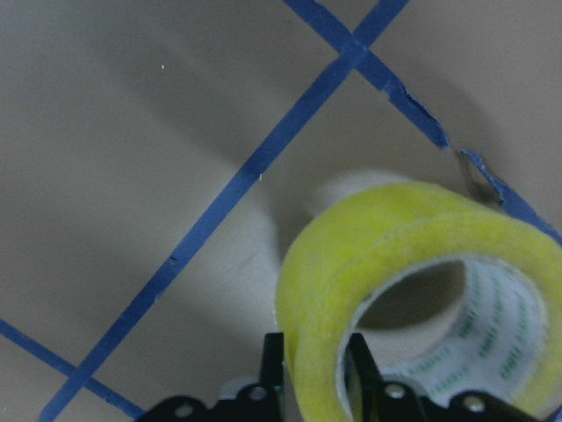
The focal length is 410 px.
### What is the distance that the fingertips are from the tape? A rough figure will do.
0.06 metres.

